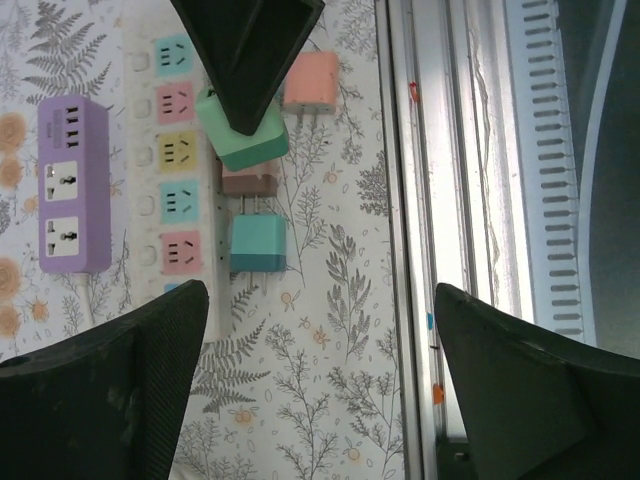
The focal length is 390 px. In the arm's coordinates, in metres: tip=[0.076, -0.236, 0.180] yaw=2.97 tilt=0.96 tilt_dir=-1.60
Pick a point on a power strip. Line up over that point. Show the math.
Power strip: pixel (178, 242)
Where the gripper would land: (363, 279)
Offset right in the picture ≈ -0.147 m
Offset up in the picture ≈ 0.029 m
Picture right, in the arm's axes = (cos(yaw), sin(yaw)) = (cos(2.97), sin(2.97)) = (-0.985, 0.171)
Picture up, in the arm's axes = (-sin(yaw), cos(yaw)) = (-0.171, -0.985)
Move = offset right × picture right + offset up × picture up = -0.147 × (-0.985, 0.171) + 0.029 × (-0.171, -0.985) = (0.140, -0.054) m
New position = tip + move = (0.076, -0.236) + (0.140, -0.054) = (0.216, -0.290) m
Length of the move = √(0.140² + (-0.054)²) = 0.150 m
Lined up before moving (within 0.02 m)? 0.150 ≥ 0.02, so no
